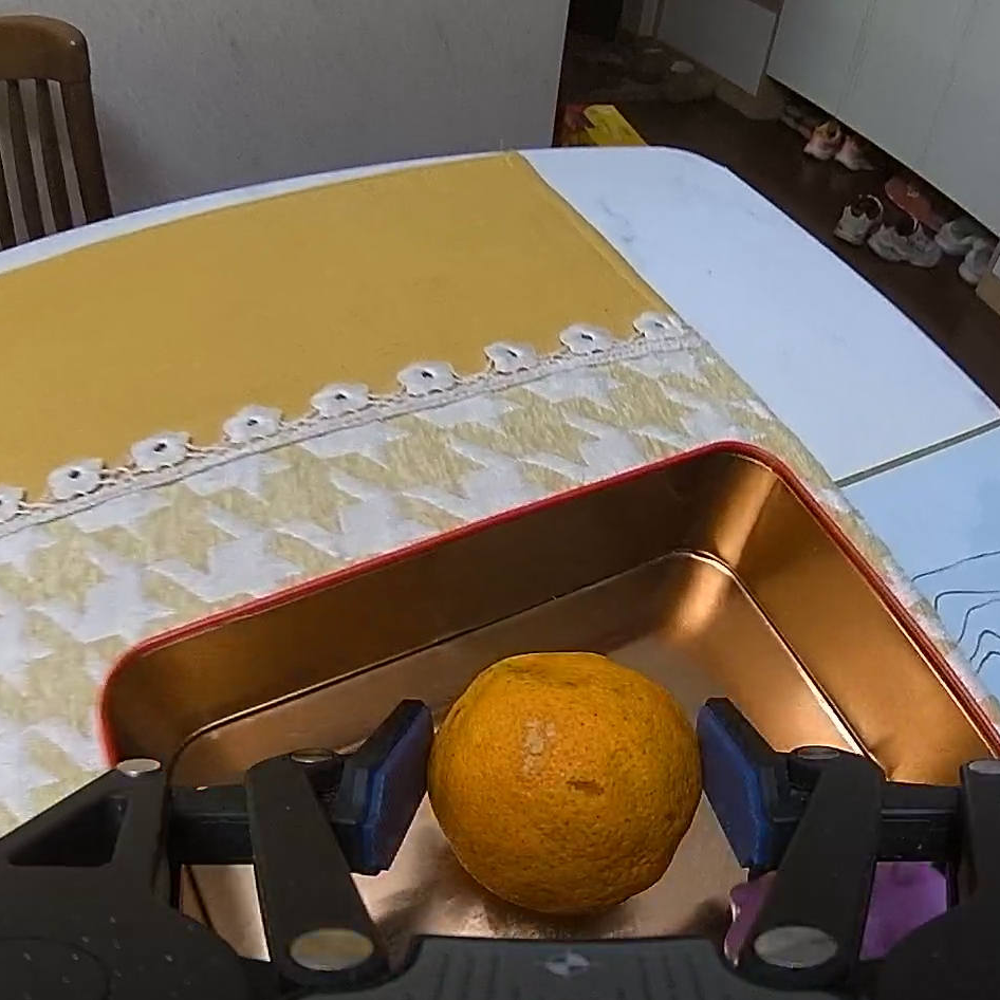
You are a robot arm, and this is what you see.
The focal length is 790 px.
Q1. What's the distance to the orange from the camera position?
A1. 12.6 centimetres

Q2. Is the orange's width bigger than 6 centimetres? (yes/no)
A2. no

